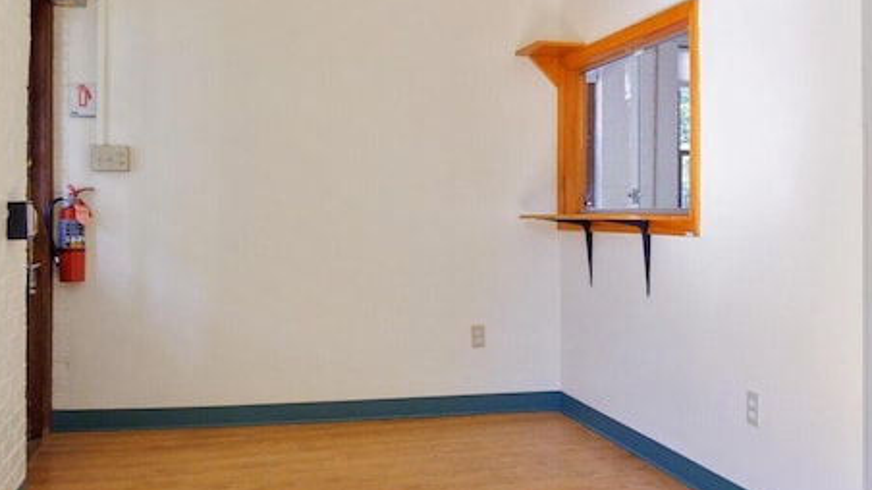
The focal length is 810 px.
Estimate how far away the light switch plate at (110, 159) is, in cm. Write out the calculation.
Edge pixels: (89, 157), (130, 157)
True size ≈ 19.5 cm
Apparent size = 130 − 89 = 41 px
Depth = focal length × true size ÷ apparent size = 810 × 19.5 ÷ 41 = 385.2 cm
